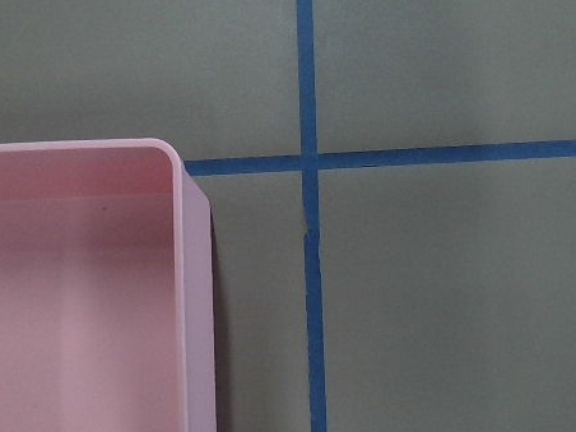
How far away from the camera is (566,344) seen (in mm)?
356

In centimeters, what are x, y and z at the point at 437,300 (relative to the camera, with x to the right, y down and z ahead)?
(9.3, 5.2, 36.4)

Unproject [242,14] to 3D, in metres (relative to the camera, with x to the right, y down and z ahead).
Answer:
(-0.029, -0.131, 0.392)

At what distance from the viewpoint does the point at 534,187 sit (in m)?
0.37

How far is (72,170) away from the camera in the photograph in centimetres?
32.0

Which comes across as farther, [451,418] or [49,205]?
[49,205]

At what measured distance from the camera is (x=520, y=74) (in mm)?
374

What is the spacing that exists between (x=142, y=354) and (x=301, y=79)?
0.668ft

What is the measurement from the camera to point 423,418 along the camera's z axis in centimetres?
35.7

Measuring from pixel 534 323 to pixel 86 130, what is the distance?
1.020 ft

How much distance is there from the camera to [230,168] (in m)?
0.38

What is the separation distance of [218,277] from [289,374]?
0.08 meters

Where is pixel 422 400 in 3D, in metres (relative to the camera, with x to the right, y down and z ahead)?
(0.083, 0.114, 0.358)

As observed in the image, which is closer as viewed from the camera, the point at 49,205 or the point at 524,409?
the point at 524,409

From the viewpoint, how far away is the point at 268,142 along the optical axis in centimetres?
38.2

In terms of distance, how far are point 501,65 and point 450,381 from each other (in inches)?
7.88

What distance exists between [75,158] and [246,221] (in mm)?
116

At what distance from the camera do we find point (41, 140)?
1.292 feet

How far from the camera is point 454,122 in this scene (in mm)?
374

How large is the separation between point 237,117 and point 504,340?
0.22 m
